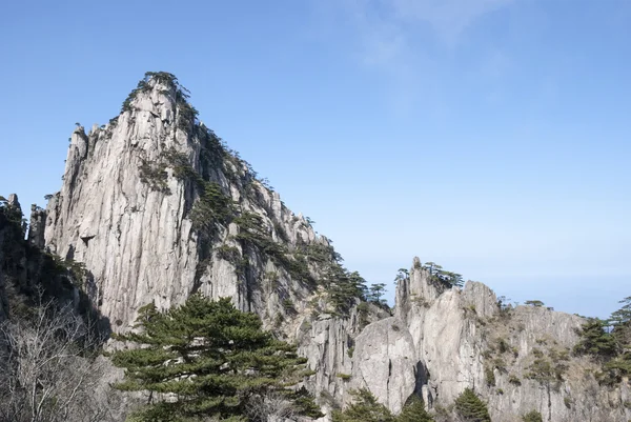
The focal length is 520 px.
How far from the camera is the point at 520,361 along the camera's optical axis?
196 ft

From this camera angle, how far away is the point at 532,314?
62.6 m

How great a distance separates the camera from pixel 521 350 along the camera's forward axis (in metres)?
60.3

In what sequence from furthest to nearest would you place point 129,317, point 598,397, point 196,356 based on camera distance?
1. point 129,317
2. point 598,397
3. point 196,356

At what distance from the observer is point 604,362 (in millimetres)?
57094

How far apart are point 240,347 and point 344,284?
157 feet

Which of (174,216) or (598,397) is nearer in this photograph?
(598,397)

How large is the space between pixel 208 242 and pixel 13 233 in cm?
2484

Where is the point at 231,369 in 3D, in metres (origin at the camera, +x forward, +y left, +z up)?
(26.89, 4.31, -8.18)

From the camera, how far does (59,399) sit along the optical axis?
20.2 meters

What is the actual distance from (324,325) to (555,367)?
26.0 m

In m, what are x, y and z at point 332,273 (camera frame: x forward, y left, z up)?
(79.56, -2.64, -9.45)

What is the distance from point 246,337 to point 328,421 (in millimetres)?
30410

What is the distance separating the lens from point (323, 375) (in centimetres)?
5878

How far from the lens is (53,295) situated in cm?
6016

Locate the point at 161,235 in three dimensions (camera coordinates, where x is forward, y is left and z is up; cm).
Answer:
(7156, 2111, -331)

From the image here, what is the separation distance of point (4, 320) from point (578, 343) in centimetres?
5678

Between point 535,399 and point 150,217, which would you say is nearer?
point 535,399

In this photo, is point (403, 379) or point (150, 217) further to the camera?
point (150, 217)

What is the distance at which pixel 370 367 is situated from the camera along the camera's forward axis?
188ft

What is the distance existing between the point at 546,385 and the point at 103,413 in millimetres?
49921

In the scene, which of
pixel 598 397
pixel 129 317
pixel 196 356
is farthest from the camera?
pixel 129 317

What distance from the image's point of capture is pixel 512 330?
61.7 metres
